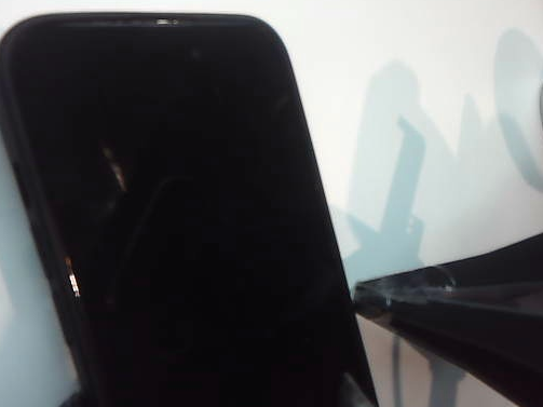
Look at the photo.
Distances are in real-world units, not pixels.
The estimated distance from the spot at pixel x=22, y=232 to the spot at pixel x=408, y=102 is 159mm.
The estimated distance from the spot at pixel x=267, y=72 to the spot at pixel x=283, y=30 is 37mm.
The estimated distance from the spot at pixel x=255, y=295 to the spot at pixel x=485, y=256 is 67mm.
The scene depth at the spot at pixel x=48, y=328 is 101mm.
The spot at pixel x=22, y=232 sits 99mm from the camera.
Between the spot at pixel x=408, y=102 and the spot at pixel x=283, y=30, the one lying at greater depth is the spot at pixel x=408, y=102.
